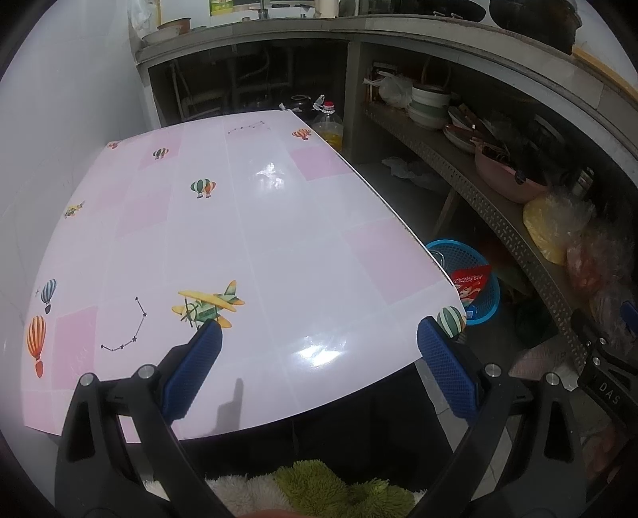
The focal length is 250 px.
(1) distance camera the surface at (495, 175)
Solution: I'd estimate 493 mm.
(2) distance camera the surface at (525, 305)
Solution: I'd estimate 603 mm.
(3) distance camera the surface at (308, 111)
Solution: I'd estimate 1096 mm.
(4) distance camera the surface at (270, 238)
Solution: I'd estimate 250 mm.
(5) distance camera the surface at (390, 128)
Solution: I'd estimate 839 mm.
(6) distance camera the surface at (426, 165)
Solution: I'd estimate 1105 mm.
